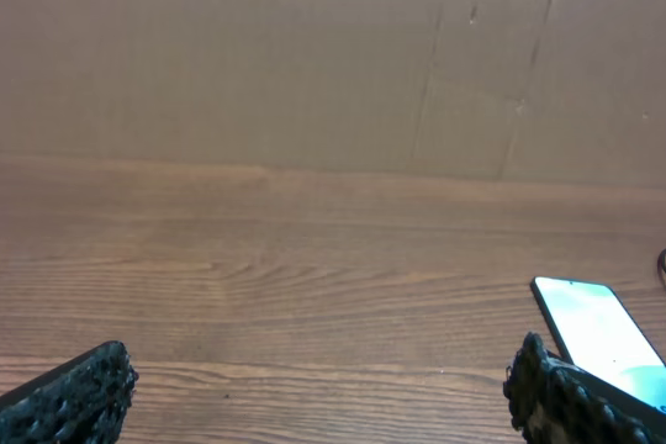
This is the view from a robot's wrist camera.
**Question:** Is the phone left or right of the robot hand?
**Answer:** Right

**Question:** What advance is still needed to bring the fingertips level with the phone in cm?
**Answer:** 17.9 cm

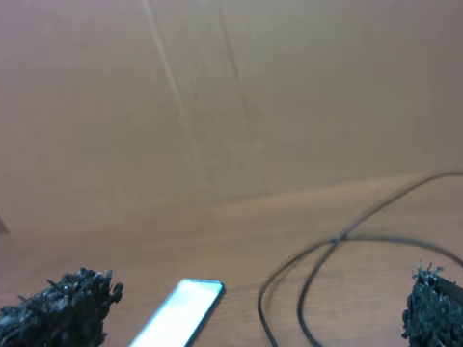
**Question:** Is the phone left or right of the robot hand?
**Answer:** Left

**Question:** What advance is still needed to bring the fingertips level with the phone in cm?
**Answer:** 20.0 cm

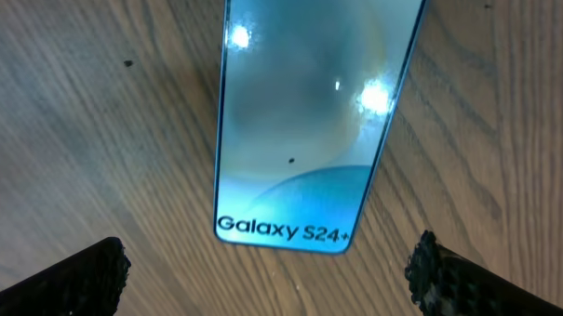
**Question:** Is the phone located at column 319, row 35 left or right of the robot hand?
**Answer:** Right

**Question:** What advance is still needed to bring the fingertips level with the phone in cm?
**Answer:** 5.5 cm

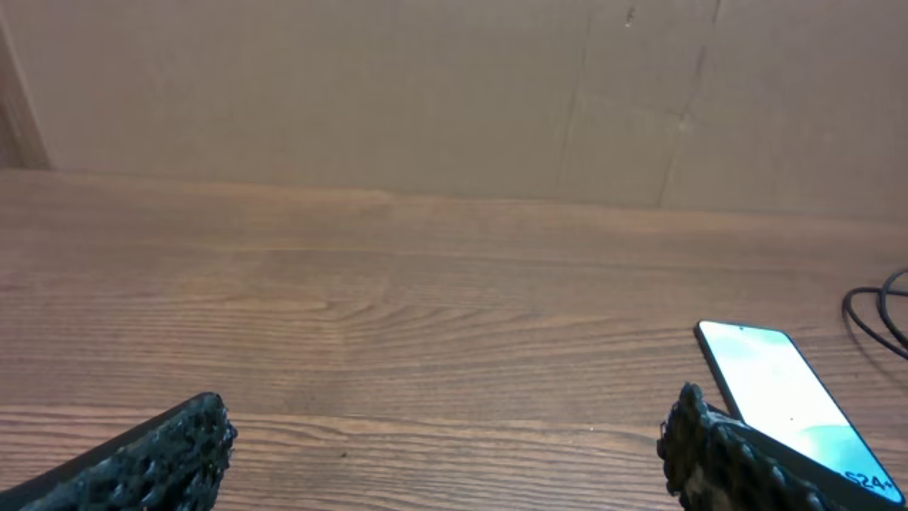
**Question:** Is the phone left or right of the robot hand?
**Answer:** Right

**Question:** What advance is still needed to bring the fingertips level with the phone in cm?
**Answer:** 17.9 cm

